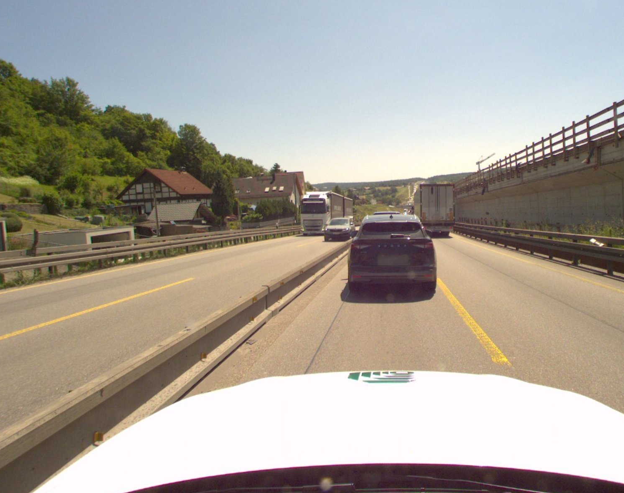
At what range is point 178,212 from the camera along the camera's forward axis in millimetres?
54780

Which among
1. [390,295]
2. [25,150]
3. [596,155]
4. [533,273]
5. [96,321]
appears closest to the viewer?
[96,321]

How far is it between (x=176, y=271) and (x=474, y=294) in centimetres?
956

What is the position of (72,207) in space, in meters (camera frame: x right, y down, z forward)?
(-28.02, -4.87, 53.71)

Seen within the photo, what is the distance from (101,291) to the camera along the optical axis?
1015 centimetres

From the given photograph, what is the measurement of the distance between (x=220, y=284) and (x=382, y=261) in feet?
14.9

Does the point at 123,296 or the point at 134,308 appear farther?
the point at 123,296

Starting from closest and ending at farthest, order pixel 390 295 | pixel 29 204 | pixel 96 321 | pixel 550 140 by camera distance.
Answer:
pixel 96 321, pixel 390 295, pixel 550 140, pixel 29 204

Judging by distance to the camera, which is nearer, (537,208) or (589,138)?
(589,138)

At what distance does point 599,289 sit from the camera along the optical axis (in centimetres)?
748

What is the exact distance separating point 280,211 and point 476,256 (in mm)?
52319

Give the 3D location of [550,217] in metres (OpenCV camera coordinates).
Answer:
(14.84, -1.74, 22.98)

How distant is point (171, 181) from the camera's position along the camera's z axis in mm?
64068

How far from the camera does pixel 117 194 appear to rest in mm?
63972

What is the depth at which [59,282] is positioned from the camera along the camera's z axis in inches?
478

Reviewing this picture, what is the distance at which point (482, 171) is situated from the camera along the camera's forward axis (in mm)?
34895

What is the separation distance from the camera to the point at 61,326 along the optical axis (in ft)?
22.6

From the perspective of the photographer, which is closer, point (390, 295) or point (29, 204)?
point (390, 295)

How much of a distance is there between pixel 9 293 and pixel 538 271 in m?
12.9

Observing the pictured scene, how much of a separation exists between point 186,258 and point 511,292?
13.8 meters

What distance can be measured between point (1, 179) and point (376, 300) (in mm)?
63207

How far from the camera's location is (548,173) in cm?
2047

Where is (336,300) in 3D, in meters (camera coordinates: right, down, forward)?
(0.53, 0.98, 7.71)
